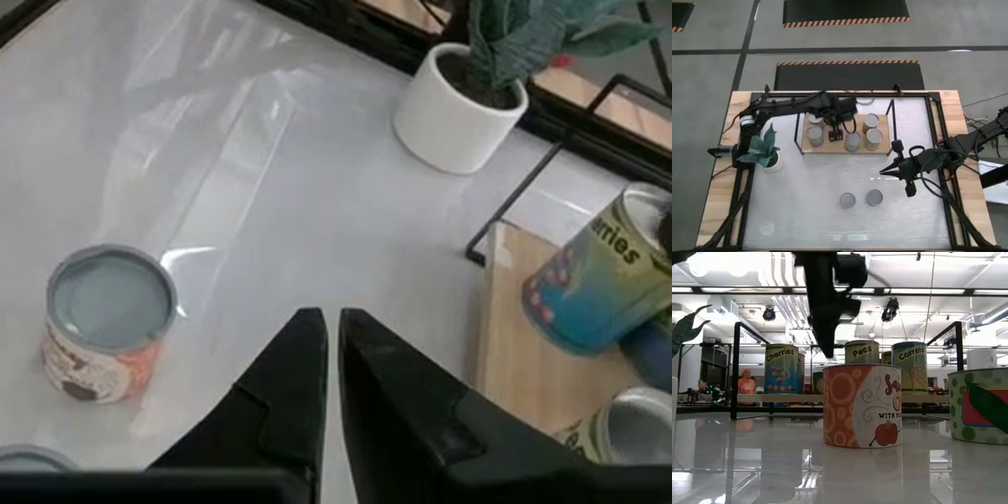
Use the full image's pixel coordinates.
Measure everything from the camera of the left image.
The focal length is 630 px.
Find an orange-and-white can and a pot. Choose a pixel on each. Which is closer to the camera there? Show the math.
Orange-and-white can: pixel (113, 321), depth: about 31.0 cm
Pot: pixel (462, 105), depth: about 52.0 cm
Comparison: 31.0 < 52.0
Closer to the camera: orange-and-white can
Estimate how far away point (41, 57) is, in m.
0.494
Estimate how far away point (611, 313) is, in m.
0.380
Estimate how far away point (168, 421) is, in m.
0.342
